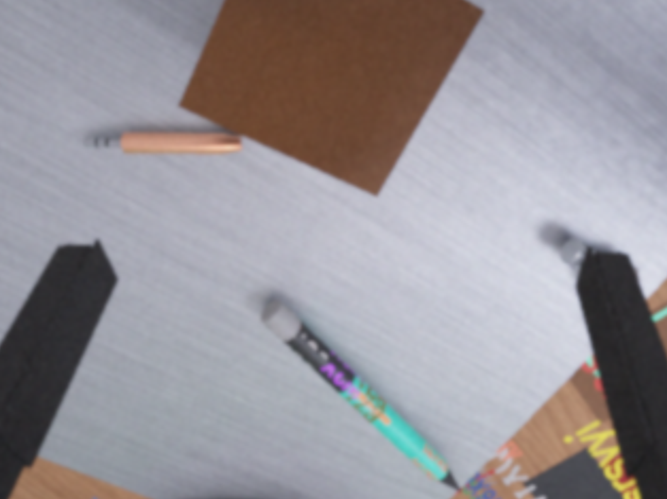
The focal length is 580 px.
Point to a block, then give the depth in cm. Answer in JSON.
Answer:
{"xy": [328, 47], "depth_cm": 14.7}

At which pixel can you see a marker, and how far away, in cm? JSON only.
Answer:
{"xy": [355, 391], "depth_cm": 26.9}

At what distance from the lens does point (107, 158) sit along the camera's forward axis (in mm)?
225

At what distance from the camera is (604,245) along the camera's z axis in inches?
9.72

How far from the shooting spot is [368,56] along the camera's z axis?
14.8cm

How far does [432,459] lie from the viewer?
292 millimetres

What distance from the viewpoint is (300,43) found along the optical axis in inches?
5.76

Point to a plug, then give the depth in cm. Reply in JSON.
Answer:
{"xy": [168, 143], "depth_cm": 21.4}

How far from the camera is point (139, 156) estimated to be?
0.224 meters

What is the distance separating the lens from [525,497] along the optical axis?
1.071 ft

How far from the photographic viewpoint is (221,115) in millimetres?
156
